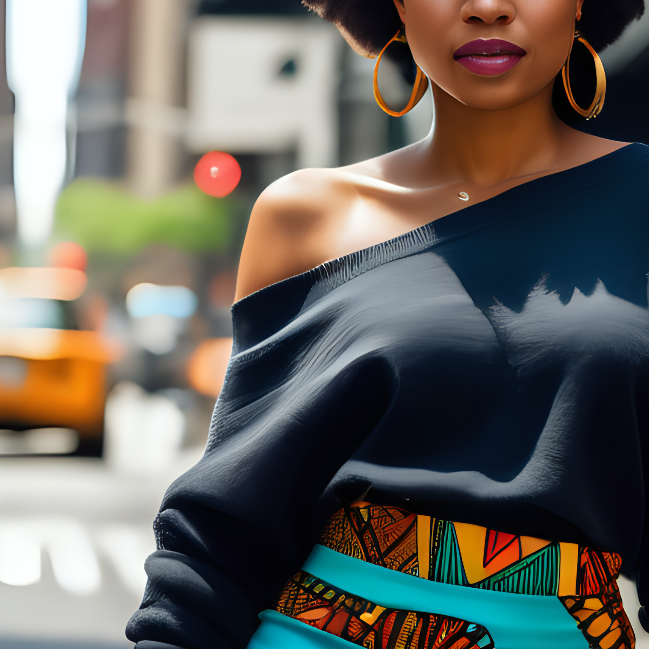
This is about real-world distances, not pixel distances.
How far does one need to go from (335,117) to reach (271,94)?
6.95 meters

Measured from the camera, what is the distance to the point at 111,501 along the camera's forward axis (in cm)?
1820

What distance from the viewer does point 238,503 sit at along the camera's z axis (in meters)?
2.15

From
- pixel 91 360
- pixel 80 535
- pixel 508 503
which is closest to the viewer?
pixel 508 503

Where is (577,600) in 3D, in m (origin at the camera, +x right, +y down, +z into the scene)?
(0.25, 0.28, 2.11)

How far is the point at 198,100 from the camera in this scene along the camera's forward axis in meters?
51.6

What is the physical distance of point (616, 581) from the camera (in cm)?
216

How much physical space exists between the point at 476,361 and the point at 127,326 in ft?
127

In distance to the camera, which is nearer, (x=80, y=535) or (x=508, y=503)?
(x=508, y=503)

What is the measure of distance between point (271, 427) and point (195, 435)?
71.4ft

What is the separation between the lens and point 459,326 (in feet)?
7.00

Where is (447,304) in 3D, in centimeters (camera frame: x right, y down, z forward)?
(13, -2, 216)

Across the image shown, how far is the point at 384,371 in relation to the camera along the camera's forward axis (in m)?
2.13

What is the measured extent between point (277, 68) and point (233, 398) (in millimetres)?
48349

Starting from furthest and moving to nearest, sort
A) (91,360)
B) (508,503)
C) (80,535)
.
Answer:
(91,360) > (80,535) > (508,503)

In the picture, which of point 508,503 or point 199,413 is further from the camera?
point 199,413

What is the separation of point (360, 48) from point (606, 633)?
80 cm

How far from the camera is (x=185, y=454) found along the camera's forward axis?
77.0 ft

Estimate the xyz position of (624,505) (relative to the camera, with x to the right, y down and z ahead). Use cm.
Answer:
(31, 18, 215)

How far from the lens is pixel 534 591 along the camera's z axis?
2094 millimetres

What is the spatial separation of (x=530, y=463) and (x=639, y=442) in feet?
0.42

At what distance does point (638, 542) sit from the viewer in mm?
2189
